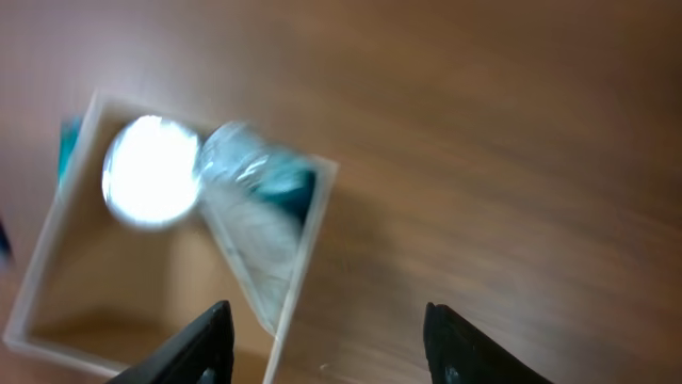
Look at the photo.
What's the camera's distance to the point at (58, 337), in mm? 269 mm
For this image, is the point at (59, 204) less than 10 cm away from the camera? No
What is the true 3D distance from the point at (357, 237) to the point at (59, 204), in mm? 306 mm
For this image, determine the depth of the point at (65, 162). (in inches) 13.6 in
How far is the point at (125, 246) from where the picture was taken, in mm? 347 mm
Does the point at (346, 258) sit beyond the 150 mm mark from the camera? Yes
